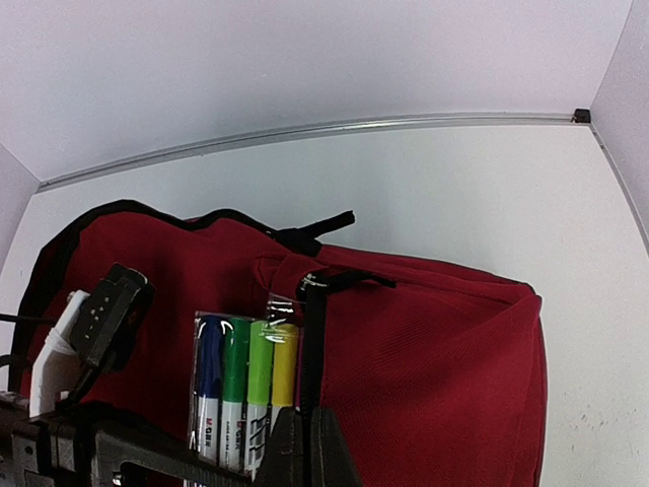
From the surface at (24, 108) to the surface at (617, 156) it is 40.2 inches.
Along the camera's viewing axis, the surface at (193, 438) is 5.8 inches out.
The image puts the surface at (24, 108) at a depth of 18.1 inches.
